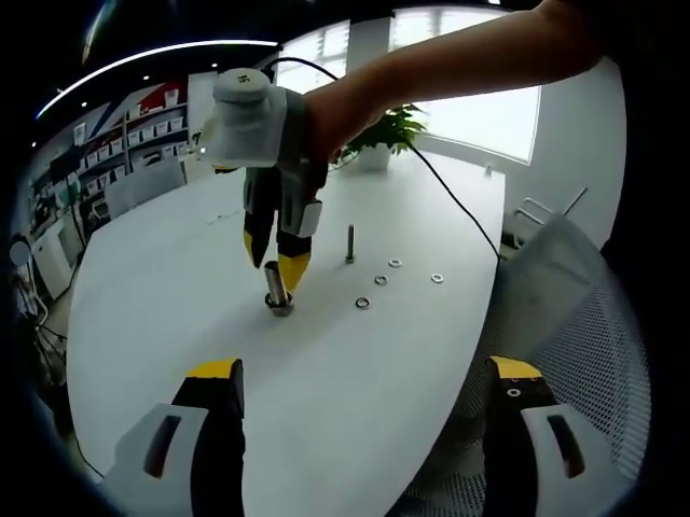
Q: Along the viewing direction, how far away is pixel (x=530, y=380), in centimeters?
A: roughly 7.0 cm
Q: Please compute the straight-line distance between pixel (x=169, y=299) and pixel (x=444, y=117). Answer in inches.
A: roughly 104.4 in
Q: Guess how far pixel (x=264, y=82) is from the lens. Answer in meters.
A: roughly 0.101 m
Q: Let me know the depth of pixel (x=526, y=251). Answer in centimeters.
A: roughly 30.9 cm
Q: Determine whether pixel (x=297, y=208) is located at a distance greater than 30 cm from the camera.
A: no
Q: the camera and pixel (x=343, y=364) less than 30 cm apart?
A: yes
